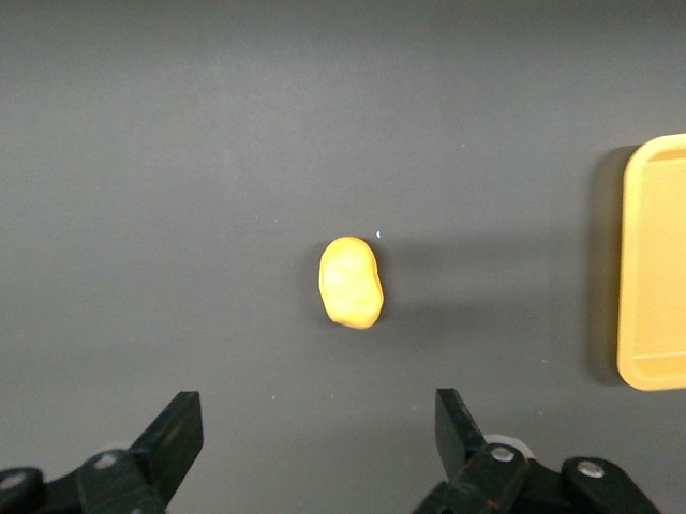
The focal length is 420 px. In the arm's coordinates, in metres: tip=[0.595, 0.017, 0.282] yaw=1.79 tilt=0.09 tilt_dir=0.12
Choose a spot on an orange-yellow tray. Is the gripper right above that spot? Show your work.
Orange-yellow tray: at (651, 356)
Spot straight below the gripper: (337, 286)
Offset right in the picture ≈ 0.340 m
Offset up in the picture ≈ -0.096 m
Picture right, in the arm's axes = (cos(yaw), sin(yaw)) = (cos(1.79), sin(1.79)) = (-0.217, 0.976)
Picture up, in the arm's axes = (-sin(yaw), cos(yaw)) = (-0.976, -0.217)
Move = offset right · picture right + offset up · picture up = 0.340 · (-0.217, 0.976) + (-0.096) · (-0.976, -0.217) = (0.020, 0.353) m
New position = tip + move = (0.595, 0.017) + (0.020, 0.353) = (0.615, 0.370) m
Length of the move = √(0.020² + 0.353²) = 0.354 m
Lined up (within 0.02 m)? 0.354 ≥ 0.02, so no
